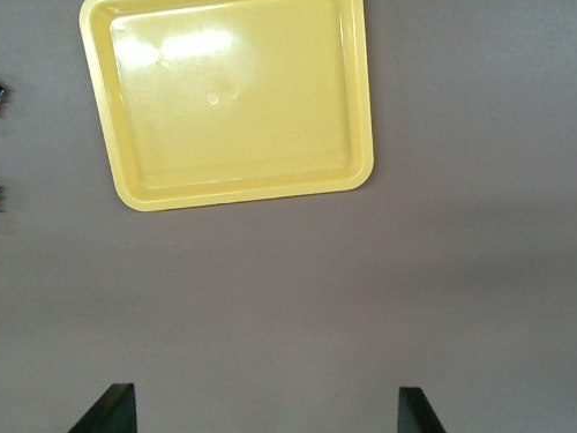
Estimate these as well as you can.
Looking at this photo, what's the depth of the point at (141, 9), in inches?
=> About 21.8 in.
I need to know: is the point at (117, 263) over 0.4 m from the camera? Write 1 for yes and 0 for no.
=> 1
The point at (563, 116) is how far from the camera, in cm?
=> About 56.4 cm.
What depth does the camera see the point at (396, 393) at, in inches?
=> About 26.2 in.
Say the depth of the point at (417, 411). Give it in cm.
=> About 12.5 cm.
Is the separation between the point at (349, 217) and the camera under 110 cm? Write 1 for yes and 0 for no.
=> 1
